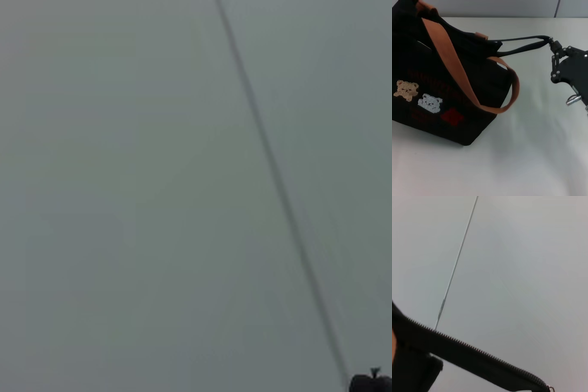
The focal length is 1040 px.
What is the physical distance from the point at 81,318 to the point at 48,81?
0.147 meters

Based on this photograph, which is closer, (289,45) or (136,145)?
(136,145)

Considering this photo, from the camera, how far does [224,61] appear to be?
754mm

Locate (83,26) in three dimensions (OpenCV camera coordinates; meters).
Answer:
(-0.071, -0.107, 0.660)

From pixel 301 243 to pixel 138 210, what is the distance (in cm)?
14.6

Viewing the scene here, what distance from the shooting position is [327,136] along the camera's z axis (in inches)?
31.23

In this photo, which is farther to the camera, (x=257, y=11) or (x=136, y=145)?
(x=257, y=11)

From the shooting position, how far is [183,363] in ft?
2.023

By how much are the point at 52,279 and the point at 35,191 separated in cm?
5.2

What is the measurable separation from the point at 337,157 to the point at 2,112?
29.5 centimetres

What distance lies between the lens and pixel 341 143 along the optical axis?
80.1 cm

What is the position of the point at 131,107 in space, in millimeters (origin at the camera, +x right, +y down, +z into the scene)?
(-41, -56, 661)

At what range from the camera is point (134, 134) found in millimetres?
655

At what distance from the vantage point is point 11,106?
1.958 ft

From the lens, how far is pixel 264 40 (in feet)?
2.599

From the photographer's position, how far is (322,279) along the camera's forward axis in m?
0.730

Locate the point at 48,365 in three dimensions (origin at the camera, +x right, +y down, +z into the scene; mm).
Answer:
(-77, 90, 548)

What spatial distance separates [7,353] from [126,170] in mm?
153

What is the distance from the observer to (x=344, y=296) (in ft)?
2.416

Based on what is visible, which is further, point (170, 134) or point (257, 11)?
point (257, 11)

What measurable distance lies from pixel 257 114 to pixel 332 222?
0.095m
